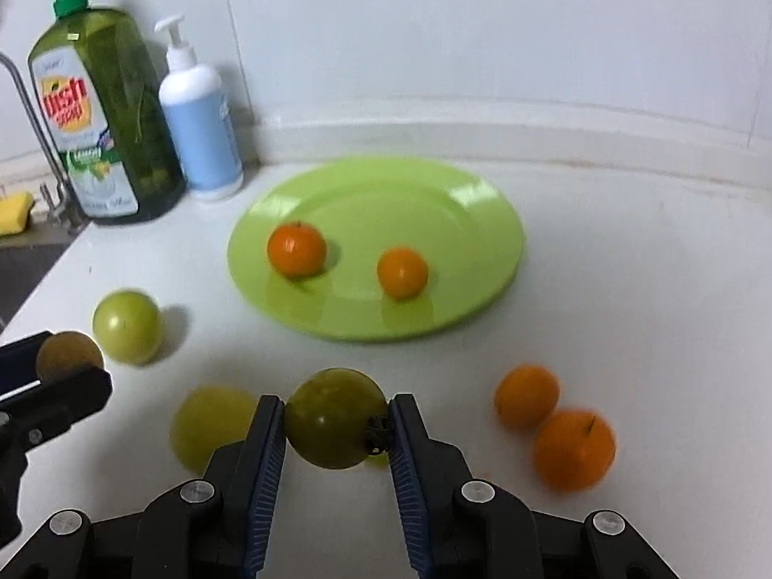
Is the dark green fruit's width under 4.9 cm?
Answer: yes
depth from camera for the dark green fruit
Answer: 11.0 cm
